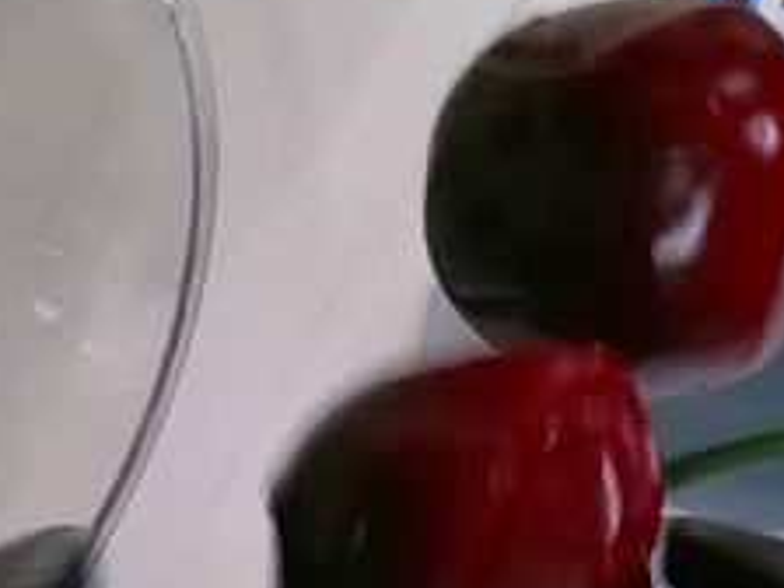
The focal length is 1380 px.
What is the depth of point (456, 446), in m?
0.08
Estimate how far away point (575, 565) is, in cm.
8.3
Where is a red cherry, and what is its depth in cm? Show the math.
Pixel: (474, 512)
Endpoints: (282, 582), (649, 558)
Span in pixels = sqrt((649 - 282)**2 + (582 - 558)**2) = 368 px
Real span ~ 2.3 cm
Depth = focal length * real span / span in pixels = 1380 * 2.3 / 368 = 8.6 cm
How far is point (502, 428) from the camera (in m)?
0.08
